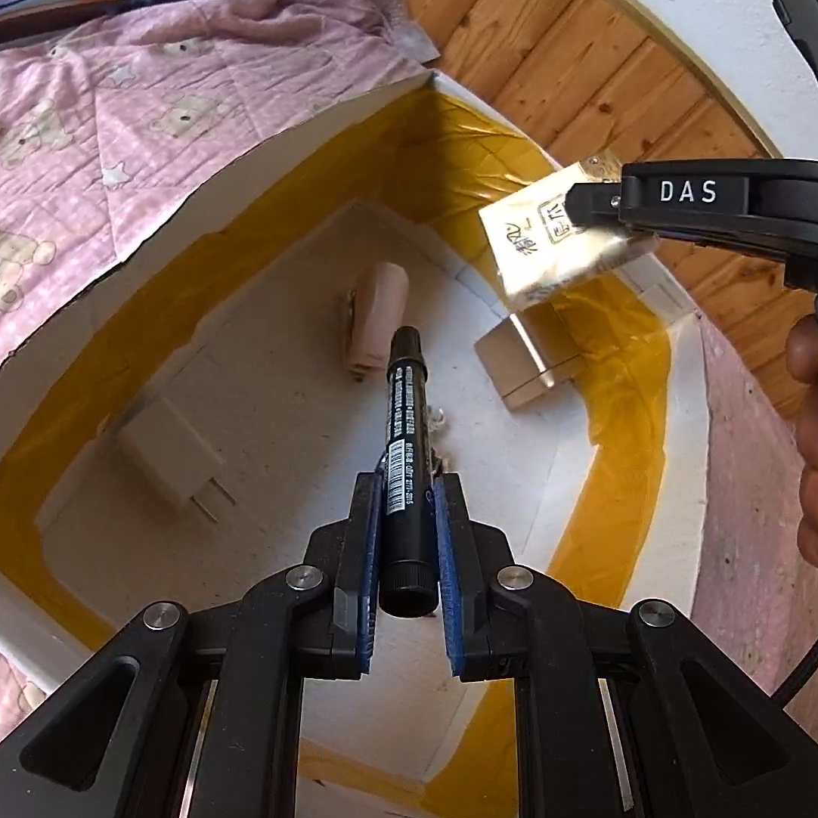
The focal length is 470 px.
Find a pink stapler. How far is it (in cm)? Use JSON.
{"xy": [374, 318], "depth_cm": 24.3}
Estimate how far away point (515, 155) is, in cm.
24.9
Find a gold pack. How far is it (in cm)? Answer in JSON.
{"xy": [522, 364], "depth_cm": 28.2}
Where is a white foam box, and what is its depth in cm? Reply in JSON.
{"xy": [59, 324], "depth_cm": 9.2}
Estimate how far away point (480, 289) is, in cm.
33.3
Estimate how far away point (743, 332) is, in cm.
54.6
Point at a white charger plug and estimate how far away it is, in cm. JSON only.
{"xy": [174, 456], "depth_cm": 18.1}
